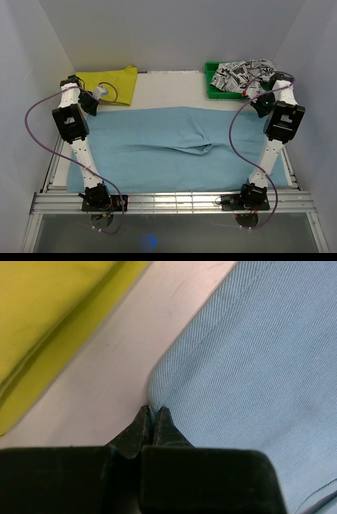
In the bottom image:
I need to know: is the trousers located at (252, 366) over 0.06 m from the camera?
yes

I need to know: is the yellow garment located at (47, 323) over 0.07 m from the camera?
yes

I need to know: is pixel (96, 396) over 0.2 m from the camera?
no

